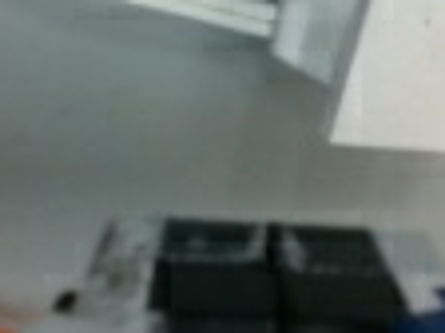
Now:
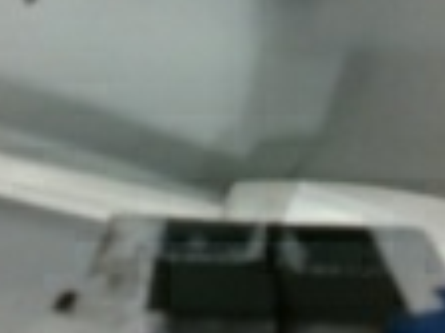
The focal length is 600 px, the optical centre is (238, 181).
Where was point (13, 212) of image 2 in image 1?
[108, 37]
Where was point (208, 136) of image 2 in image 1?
out of view
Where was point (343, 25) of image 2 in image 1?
out of view
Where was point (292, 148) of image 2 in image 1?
out of view
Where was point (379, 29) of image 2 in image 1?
out of view
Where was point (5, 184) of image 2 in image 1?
out of view
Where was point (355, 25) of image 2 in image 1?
out of view
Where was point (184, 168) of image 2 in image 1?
out of view
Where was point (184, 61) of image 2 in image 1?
out of view
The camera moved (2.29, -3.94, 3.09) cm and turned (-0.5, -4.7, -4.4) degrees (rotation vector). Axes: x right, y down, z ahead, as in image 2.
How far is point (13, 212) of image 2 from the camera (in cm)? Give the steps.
Match in image 1: (108, 37)
Lens distortion: small
With the camera's turn undone = (108, 37) rotated by (0.5, 4.7, 4.4) degrees = (170, 26)
Parallax in y = 26 - 212 = -186 px
Pixels from centre = 26 - 181 = -155 px
Depth = (focal length * move down - pixels from centre * move ahead) / parallax = (600 * (-3.94) - (-155) * 3.09) / (-186) = (-2364 - (-478.95)) / (-186) = -1885.05 / (-186) = 10.1 cm
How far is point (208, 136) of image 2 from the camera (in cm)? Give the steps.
Match in image 1: out of view, so can't triangulate
Estimated depth ~ 9.2 cm
